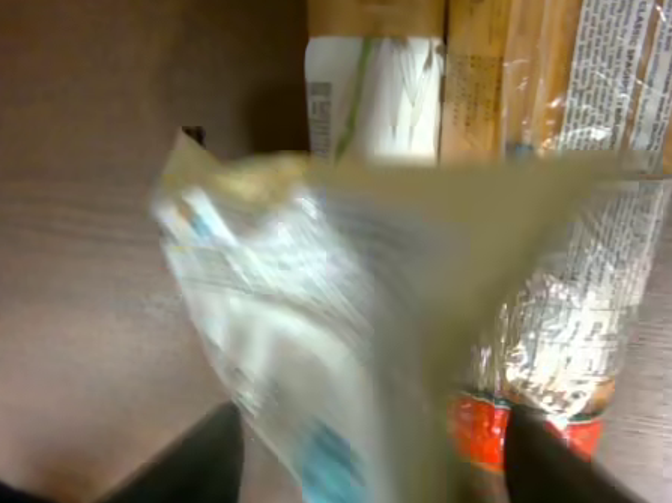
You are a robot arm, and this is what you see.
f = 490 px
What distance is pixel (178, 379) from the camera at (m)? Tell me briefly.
Depth: 0.345 m.
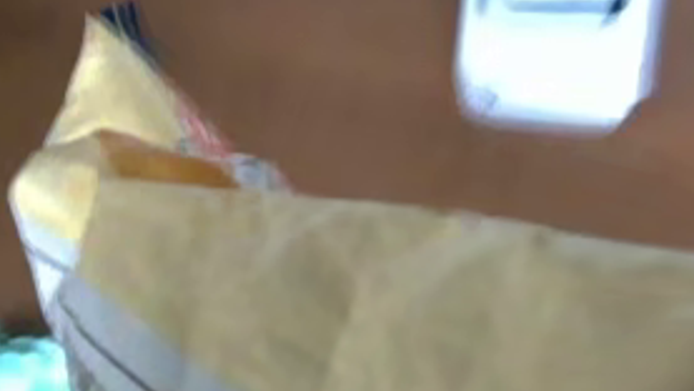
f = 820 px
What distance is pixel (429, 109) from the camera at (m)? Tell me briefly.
Depth: 0.514 m.
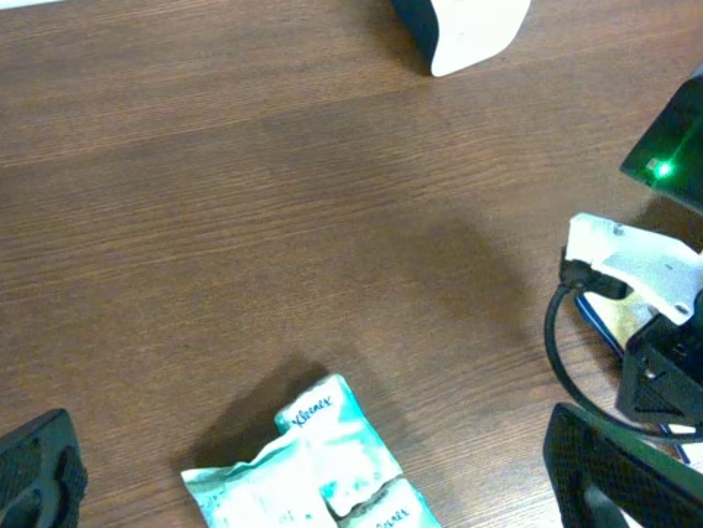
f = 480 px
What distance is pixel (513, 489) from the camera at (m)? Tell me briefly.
Depth: 0.341 m.
